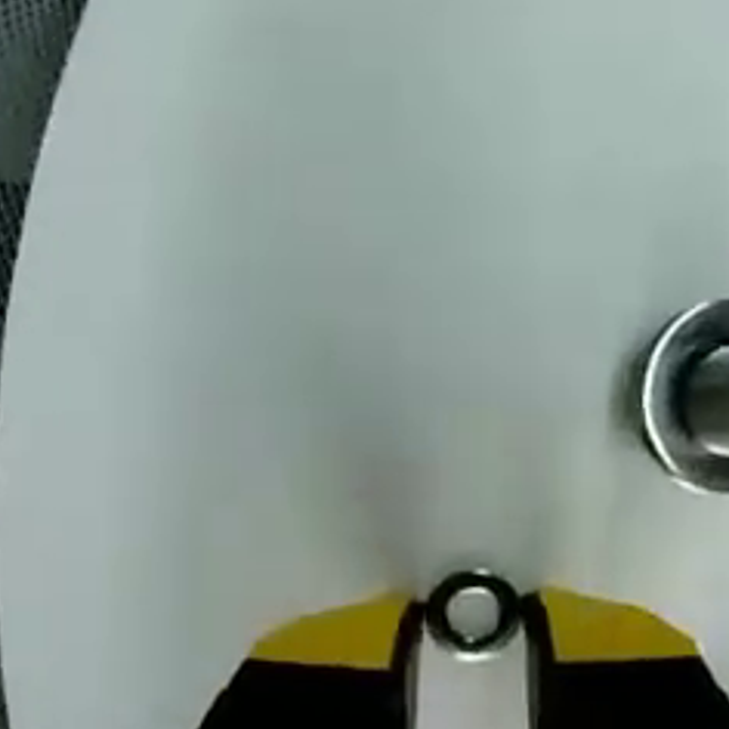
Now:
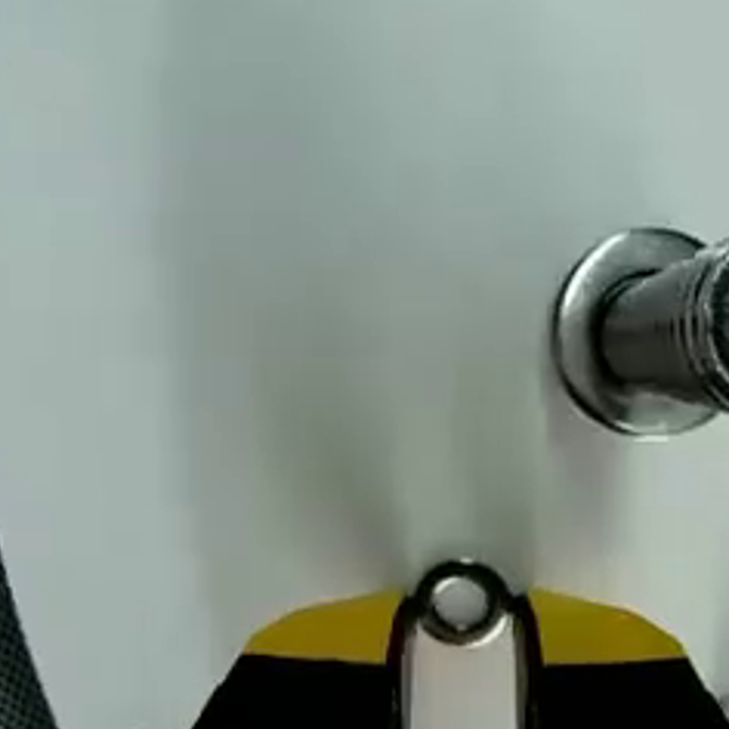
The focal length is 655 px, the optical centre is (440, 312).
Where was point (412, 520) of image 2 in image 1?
[440, 530]
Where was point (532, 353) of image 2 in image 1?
[600, 396]
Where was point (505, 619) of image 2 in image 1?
[517, 631]
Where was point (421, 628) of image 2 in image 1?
[428, 634]
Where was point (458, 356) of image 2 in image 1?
[532, 378]
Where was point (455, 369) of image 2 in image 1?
[526, 389]
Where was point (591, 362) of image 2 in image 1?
[668, 410]
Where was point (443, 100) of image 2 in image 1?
[572, 135]
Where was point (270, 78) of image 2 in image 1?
[411, 66]
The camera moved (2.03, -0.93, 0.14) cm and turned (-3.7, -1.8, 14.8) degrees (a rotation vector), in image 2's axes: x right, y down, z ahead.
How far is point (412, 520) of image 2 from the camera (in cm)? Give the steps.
Same point in image 1: (440, 530)
Lens distortion: too large to triangulate
Estimated depth ~ 12.5 cm
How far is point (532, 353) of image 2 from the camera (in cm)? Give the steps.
Same point in image 1: (600, 396)
Lens distortion: small
Without the rotation = (600, 396) rotated by (3.7, 1.8, -14.8) degrees = (632, 308)
Parallax in x = 632 - 532 = 100 px
Pixels from centre = 632 - 440 = 192 px
Depth = (focal length * move right - pixels from centre * move ahead) / parallax = (655 * 2.03 - 192 * 0.14) / 100 = (1329.65 - 26.88) / 100 = 1302.77 / 100 = 13.0 cm
